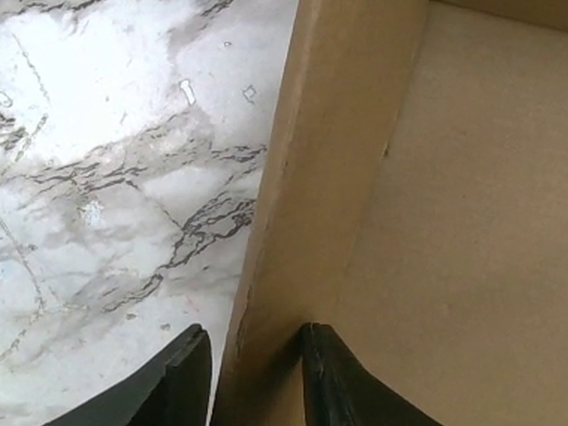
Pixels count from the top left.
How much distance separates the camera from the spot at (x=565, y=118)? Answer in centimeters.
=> 15.7
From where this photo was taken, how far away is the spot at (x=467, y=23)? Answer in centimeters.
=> 15.6
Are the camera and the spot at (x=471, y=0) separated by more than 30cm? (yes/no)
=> no
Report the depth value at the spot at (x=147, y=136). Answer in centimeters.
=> 16.8
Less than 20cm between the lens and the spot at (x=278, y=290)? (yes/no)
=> yes
